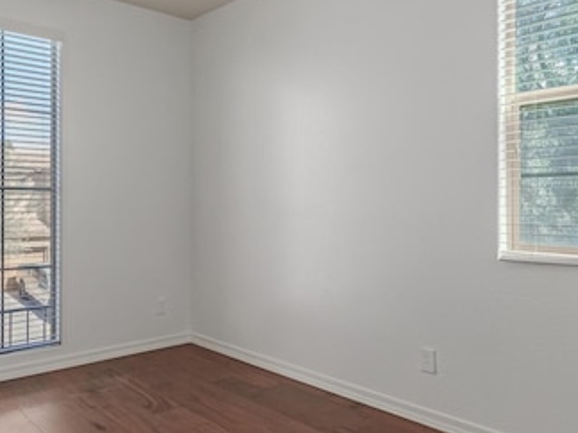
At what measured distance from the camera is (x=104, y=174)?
156 inches

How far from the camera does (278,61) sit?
381 cm

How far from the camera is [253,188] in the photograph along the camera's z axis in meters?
4.02

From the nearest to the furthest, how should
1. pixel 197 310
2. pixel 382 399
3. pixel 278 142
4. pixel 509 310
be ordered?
pixel 509 310, pixel 382 399, pixel 278 142, pixel 197 310

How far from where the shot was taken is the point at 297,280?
3713mm

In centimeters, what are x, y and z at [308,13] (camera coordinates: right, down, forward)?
(11, -132, 359)

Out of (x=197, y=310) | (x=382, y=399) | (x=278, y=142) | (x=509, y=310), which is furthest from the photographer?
(x=197, y=310)

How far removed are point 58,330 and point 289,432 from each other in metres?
1.86

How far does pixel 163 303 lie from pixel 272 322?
3.31 ft

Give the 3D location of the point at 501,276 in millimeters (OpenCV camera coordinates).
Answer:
(988, 281, 2771)

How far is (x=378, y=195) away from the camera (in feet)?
10.6

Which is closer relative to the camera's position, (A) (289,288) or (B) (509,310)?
(B) (509,310)

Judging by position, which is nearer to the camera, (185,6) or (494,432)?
(494,432)

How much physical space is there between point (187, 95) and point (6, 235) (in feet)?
6.05

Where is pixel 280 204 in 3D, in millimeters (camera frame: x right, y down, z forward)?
(-79, -82, 3829)

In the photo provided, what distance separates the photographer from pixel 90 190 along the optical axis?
388 centimetres

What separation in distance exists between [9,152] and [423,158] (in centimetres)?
261

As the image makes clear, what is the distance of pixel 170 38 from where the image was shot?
4.37m

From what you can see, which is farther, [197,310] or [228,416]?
[197,310]

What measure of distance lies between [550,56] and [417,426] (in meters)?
1.93

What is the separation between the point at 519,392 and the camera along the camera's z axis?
2722mm

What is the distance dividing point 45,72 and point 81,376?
2.10 m

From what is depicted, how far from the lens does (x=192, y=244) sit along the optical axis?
454cm
